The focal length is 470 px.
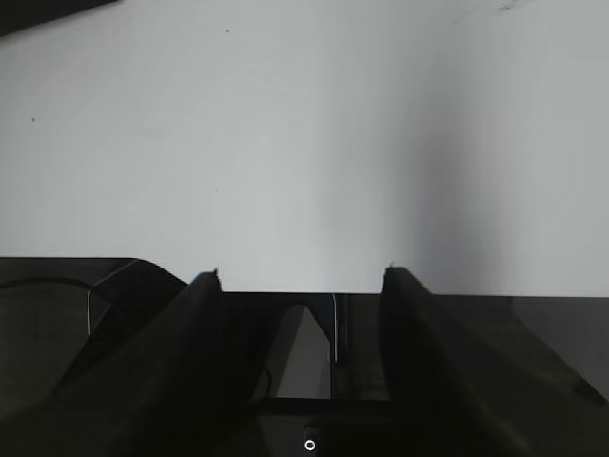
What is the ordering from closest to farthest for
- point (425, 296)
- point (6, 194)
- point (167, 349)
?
point (167, 349), point (425, 296), point (6, 194)

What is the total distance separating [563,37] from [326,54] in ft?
0.454

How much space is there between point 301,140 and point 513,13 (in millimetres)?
146

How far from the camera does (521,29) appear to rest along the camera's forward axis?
27.6 centimetres

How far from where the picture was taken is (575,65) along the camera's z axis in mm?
276

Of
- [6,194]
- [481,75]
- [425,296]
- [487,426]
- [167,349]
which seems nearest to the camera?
[487,426]

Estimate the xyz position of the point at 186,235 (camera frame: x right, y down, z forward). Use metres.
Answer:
(-0.085, 0.017, 0.329)

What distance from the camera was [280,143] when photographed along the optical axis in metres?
0.309

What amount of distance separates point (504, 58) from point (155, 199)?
244 mm

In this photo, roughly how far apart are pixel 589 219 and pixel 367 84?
6.28 inches

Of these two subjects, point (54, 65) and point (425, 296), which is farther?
point (54, 65)

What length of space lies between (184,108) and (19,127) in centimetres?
12.4

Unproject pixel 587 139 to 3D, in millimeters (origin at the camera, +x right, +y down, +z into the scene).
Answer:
(168, -43, 281)

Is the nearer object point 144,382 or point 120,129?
point 144,382

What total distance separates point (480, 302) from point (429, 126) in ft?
0.396

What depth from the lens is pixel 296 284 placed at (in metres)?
0.322

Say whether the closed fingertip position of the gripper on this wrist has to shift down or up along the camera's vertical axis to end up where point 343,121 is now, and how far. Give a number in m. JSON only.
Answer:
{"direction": "up", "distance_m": 0.083}

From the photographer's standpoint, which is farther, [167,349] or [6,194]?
[6,194]

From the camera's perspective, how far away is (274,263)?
1.059ft

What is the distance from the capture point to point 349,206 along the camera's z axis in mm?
309

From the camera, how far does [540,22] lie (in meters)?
0.274

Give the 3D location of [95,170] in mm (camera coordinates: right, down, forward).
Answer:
(-149, -28, 332)

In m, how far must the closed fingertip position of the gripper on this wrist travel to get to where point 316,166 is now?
0.195

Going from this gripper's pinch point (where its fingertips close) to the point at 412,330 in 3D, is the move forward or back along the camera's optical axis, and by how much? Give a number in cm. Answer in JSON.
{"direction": "back", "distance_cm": 2.8}

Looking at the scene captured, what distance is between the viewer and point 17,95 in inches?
12.99

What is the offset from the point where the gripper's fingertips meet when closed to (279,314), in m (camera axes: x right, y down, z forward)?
(-0.018, 0.047, 0.206)

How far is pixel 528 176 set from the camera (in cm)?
29.0
